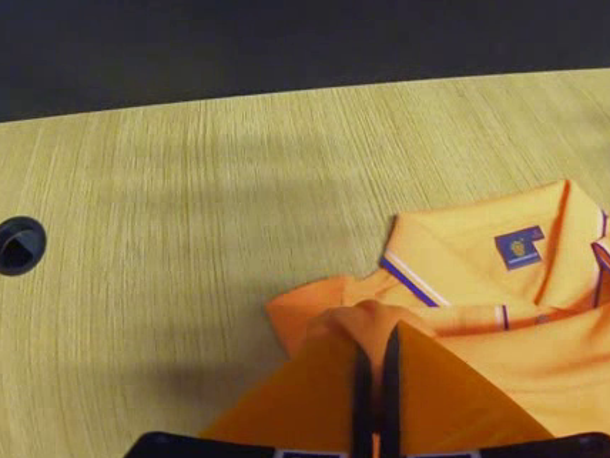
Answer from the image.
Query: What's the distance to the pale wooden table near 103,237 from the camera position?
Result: The camera sees the pale wooden table near 103,237 at a depth of 306 mm.
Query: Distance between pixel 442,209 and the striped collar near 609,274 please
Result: The straight-line distance between pixel 442,209 and the striped collar near 609,274 is 136 mm.
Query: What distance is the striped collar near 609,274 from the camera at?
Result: The striped collar near 609,274 is at a depth of 272 mm.
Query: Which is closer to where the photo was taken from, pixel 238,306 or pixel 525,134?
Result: Of pixel 238,306 and pixel 525,134, the shallower in depth is pixel 238,306.
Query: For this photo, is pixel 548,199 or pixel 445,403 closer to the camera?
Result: Between pixel 548,199 and pixel 445,403, the one closer to the camera is pixel 445,403.
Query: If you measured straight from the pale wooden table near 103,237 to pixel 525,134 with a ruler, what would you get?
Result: The distance separating the pale wooden table near 103,237 and pixel 525,134 is roughly 351 mm.
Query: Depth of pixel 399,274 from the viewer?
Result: In camera coordinates, pixel 399,274 has a depth of 282 mm.
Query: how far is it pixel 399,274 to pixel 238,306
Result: distance from pixel 399,274 to pixel 238,306 is roughly 102 mm
